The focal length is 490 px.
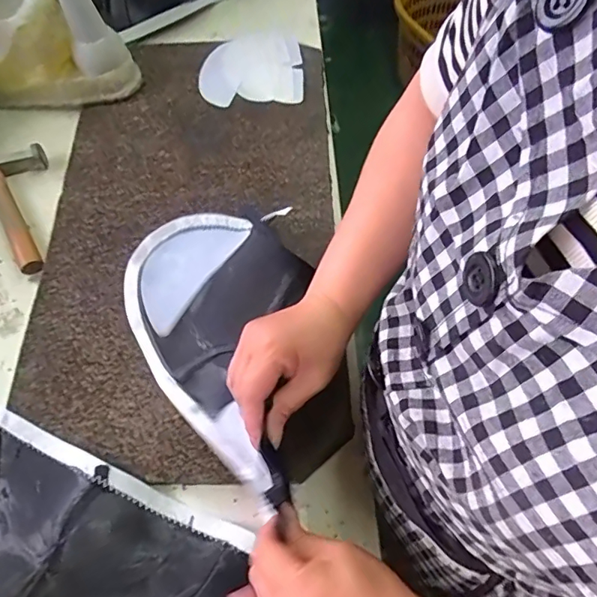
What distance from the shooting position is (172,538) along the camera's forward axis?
43.6cm

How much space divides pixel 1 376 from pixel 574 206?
1.804ft

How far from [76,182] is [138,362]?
0.890 feet

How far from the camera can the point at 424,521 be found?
346 millimetres

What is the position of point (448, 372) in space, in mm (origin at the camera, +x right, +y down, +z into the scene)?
(74, 37, 243)

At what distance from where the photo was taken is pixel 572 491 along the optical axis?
6.94 inches

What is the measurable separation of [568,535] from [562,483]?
2.0 cm

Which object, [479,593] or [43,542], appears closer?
[479,593]

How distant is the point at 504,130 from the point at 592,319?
0.316 feet

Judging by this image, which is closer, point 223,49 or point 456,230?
point 456,230

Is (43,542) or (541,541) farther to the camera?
(43,542)

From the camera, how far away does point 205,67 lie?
0.72 m

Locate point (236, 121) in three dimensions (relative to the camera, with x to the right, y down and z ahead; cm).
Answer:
(-8.5, -24.4, 67.2)

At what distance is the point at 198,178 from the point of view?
62.4cm

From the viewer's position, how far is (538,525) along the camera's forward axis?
19.3cm

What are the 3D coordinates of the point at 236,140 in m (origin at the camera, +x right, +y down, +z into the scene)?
(-0.083, -0.212, 0.655)

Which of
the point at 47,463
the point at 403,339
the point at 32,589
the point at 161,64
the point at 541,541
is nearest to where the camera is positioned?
the point at 541,541

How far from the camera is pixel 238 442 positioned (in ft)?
1.50

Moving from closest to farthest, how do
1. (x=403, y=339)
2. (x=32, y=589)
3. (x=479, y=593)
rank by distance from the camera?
(x=403, y=339)
(x=479, y=593)
(x=32, y=589)

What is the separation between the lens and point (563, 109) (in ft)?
0.65

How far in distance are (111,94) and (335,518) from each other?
2.014 ft

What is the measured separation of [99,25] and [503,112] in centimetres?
60.6

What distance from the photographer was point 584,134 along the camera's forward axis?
18.7cm
